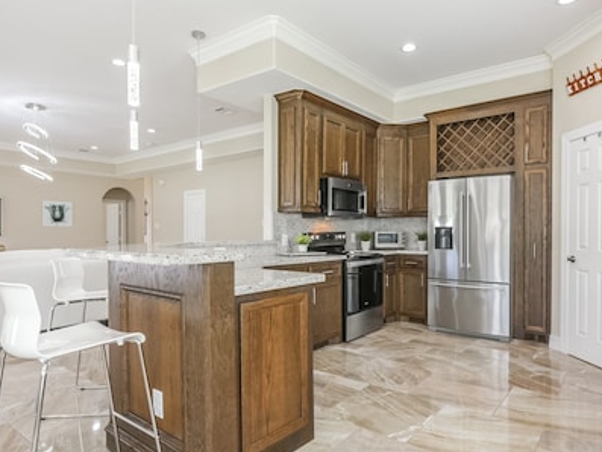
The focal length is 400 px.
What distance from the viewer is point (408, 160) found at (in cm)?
526

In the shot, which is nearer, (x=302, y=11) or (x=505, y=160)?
(x=302, y=11)

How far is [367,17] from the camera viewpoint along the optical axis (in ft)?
11.1

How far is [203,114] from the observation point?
6.52 meters

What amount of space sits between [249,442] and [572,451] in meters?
1.71

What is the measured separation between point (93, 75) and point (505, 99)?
474cm

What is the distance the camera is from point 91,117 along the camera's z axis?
676cm

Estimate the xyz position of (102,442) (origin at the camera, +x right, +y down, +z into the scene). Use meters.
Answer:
(-1.12, 1.25, 2.42)

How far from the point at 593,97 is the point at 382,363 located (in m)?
2.98

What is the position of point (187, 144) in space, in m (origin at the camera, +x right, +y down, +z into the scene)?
(-2.24, -1.65, 8.50)

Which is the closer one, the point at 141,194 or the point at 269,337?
the point at 269,337

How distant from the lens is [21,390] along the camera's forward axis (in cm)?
331

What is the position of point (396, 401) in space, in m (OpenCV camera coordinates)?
(0.69, 1.24, 2.70)

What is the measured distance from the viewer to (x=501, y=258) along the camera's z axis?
3.97 metres

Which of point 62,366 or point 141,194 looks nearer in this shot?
point 62,366

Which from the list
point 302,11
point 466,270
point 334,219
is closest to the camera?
point 302,11

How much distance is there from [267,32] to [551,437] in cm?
368

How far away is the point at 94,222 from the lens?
1006cm

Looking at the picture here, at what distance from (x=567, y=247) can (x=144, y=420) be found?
3644 millimetres

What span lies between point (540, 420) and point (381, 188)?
3.48 metres

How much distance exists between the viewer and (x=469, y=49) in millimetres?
3838

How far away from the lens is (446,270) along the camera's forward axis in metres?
4.36

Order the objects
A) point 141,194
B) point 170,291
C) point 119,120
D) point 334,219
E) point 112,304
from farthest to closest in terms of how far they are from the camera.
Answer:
1. point 141,194
2. point 119,120
3. point 334,219
4. point 112,304
5. point 170,291
